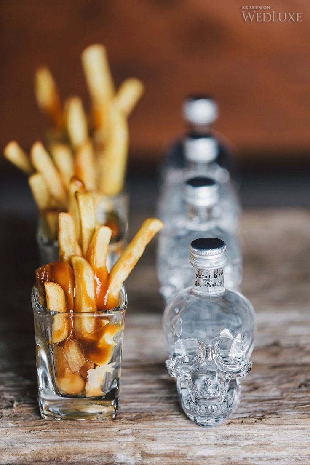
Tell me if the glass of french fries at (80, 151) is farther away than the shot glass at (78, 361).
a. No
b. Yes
b.
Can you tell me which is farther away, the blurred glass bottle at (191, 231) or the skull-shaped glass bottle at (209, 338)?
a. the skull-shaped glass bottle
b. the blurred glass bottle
b.
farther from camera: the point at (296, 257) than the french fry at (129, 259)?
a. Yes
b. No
a.
